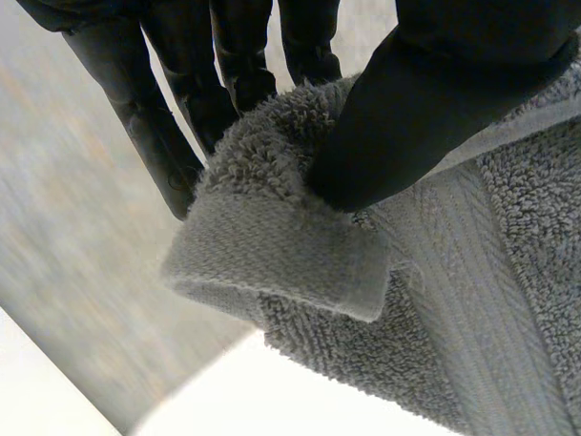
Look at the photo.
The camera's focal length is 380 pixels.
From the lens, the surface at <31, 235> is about 616 millimetres away.
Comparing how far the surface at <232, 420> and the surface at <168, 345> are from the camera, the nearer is the surface at <232, 420>.
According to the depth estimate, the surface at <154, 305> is 684 millimetres from the camera.
